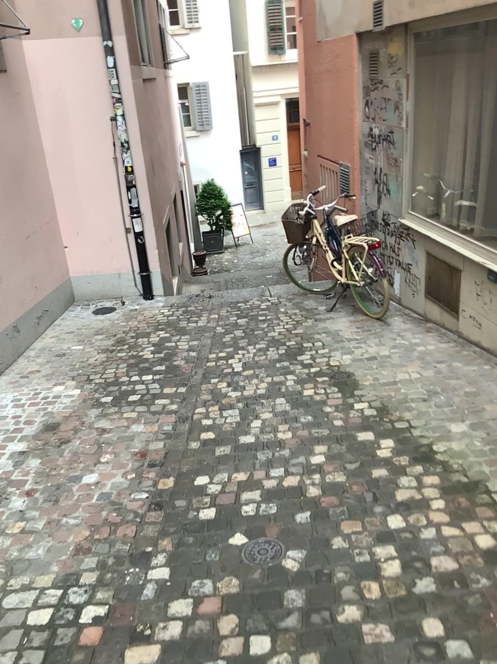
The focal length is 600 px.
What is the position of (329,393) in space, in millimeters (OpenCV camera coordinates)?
(541, 413, 4069)

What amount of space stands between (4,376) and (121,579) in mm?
2998

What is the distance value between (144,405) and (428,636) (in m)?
2.58

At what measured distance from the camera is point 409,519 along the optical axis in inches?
104

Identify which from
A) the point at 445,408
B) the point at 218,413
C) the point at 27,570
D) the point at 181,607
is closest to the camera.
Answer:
the point at 181,607

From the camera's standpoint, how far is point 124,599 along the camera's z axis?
2.36 metres

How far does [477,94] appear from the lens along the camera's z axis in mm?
4506

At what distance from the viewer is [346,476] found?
3039mm

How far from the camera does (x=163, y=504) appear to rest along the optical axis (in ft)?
9.76

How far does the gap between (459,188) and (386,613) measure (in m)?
3.66

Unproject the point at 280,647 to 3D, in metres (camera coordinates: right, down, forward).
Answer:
(0.11, 1.05, 2.04)

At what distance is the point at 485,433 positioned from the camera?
328 centimetres

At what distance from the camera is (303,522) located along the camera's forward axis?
2.71 m

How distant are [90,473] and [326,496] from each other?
4.34 feet

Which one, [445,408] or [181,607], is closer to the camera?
[181,607]

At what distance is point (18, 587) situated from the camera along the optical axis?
2474 mm

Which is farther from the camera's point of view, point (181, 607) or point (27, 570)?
point (27, 570)

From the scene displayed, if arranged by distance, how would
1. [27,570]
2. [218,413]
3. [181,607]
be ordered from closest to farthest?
[181,607] → [27,570] → [218,413]

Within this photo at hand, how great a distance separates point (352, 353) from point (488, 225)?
55.2 inches

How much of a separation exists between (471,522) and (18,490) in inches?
88.9

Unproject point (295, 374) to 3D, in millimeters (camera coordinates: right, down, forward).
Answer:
(344, 309, 4484)

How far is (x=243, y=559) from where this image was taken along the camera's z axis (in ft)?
8.26
